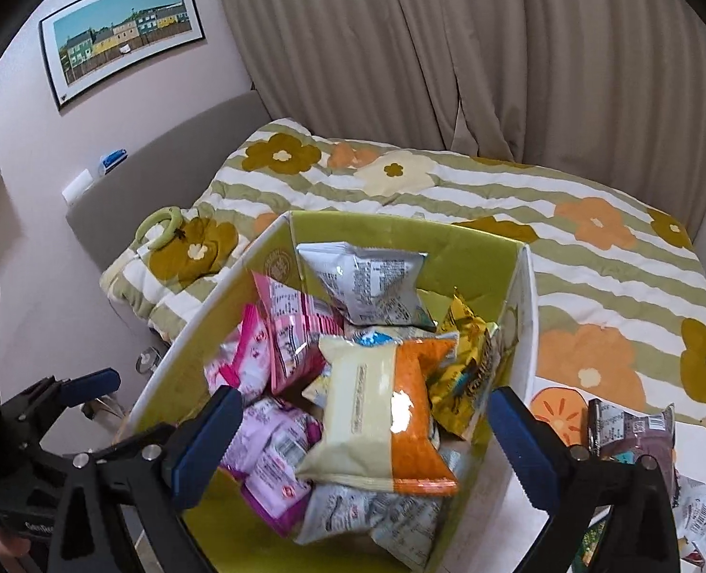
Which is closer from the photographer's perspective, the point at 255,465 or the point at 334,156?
the point at 255,465

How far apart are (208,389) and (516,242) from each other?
0.984ft

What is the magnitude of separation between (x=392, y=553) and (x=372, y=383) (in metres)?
0.129

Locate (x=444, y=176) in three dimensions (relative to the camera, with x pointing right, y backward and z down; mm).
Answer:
(298, -892, -369)

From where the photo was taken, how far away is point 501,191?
793 mm

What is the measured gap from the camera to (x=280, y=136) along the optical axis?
1071 mm

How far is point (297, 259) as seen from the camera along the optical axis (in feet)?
1.072

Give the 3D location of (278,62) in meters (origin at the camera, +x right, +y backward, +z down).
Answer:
(-0.360, -1.054, -1.069)

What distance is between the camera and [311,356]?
0.768 feet

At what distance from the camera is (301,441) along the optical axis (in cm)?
19.3

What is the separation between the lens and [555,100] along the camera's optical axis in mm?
700

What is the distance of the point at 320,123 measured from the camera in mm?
1270

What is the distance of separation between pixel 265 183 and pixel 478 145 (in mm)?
828

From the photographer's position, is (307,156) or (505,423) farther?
(307,156)

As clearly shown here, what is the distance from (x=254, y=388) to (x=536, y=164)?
1249mm

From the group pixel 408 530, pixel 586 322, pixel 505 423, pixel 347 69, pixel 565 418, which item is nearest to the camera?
pixel 505 423

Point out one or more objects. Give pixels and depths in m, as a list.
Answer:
- floral quilt (601,249): 0.563 m

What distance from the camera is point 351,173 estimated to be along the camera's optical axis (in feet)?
3.221
